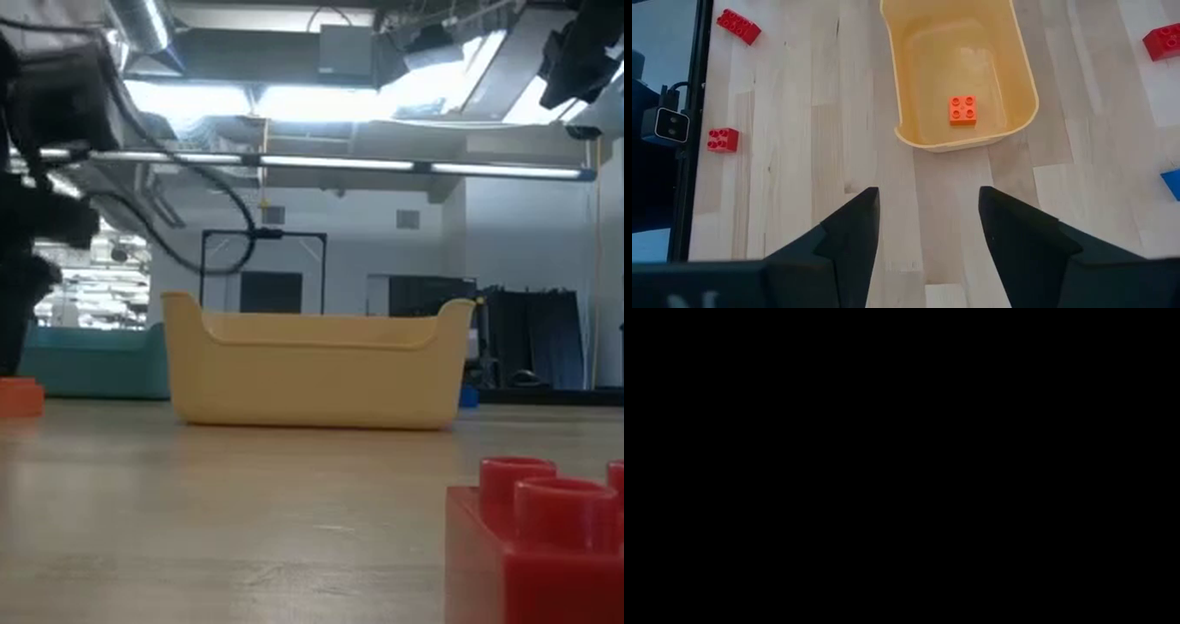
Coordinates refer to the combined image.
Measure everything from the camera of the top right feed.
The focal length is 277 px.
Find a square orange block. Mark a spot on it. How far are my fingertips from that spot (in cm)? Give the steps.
Where the fingertips would meet: at (934, 199), depth ≈ 10.9 cm
Square orange block: at (963, 110), depth ≈ 34.1 cm
Ahead = object depth - fingertip depth = 34.1 - 10.9 = 23.2 cm
Right of the fingertips ≈ 5.8 cm
Down from the fingertips ≈ -7.1 cm
Distance = √(ahead² + right² + down²) = √(23.2² + 5.8² + (-7.1)²) = 24.9 cm
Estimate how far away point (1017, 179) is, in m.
0.332
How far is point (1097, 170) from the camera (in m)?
0.320
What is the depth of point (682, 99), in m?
0.436
